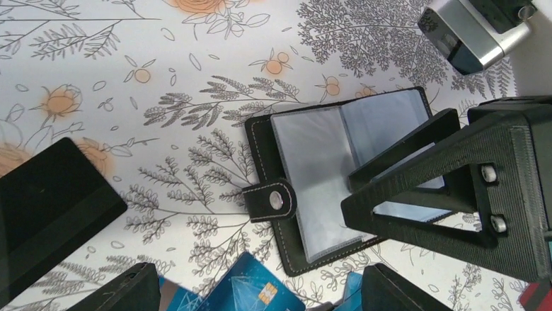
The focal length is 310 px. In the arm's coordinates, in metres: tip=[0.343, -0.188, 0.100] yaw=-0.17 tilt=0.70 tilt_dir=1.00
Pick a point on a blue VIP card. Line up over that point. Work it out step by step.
Blue VIP card: at (251, 309)
Going straight down, the gripper lands at: (214, 256)
Offset right in the image ≈ 0.023 m
Offset up in the image ≈ -0.032 m
Image right, in the arm's axes = (cos(yaw), sin(yaw)) = (cos(-0.17), sin(-0.17)) = (0.986, -0.169)
Image up, in the arm's axes = (-sin(yaw), cos(yaw)) = (0.169, 0.986)
Move = offset right × image right + offset up × image up = 0.023 × (0.986, -0.169) + (-0.032) × (0.169, 0.986) = (0.017, -0.035) m
Target = tip + move = (0.343, -0.188) + (0.017, -0.035) = (0.360, -0.223) m
Length of the move = √(0.017² + (-0.035)²) = 0.039 m
Lined up already (within 0.02 m)? 0.039 ≥ 0.02, so no
